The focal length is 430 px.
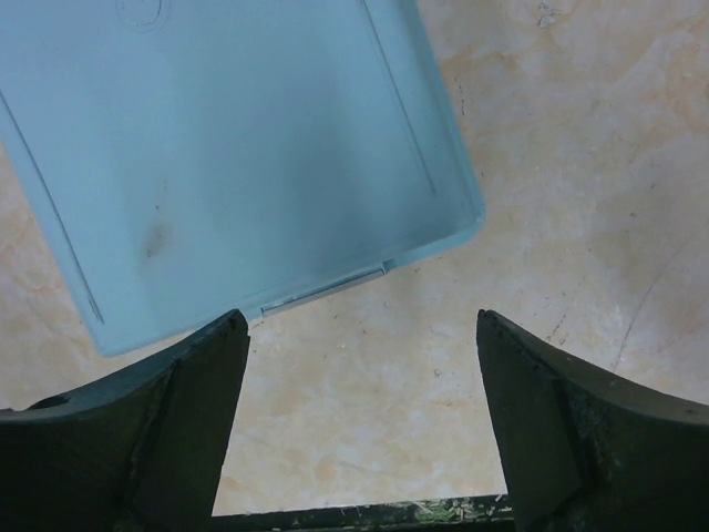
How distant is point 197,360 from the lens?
0.106 m

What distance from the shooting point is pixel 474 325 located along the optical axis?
254 millimetres

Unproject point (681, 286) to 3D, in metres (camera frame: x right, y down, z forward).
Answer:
(0.172, 0.011, 0.229)

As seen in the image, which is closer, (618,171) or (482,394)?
(618,171)

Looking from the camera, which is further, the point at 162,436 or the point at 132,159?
the point at 132,159

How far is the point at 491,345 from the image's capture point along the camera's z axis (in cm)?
13.0

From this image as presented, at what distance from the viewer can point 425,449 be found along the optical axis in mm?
274

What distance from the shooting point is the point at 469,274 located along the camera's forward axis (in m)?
0.250

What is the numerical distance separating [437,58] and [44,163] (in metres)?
0.199

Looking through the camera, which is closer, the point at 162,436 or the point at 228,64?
the point at 162,436

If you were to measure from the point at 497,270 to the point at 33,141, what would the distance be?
0.783 ft

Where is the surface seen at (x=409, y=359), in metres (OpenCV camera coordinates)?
(0.030, 0.057, 0.265)

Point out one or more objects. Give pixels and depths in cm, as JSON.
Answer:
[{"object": "bare table", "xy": [360, 321], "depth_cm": 26.7}, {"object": "light-blue overturned basket", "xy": [244, 144], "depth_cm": 17.5}]

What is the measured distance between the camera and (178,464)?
0.096m

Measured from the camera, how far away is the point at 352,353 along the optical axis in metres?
0.272

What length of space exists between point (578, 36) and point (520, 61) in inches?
1.18

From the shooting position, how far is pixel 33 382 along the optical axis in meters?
0.327

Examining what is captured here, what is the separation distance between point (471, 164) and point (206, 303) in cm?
15.6
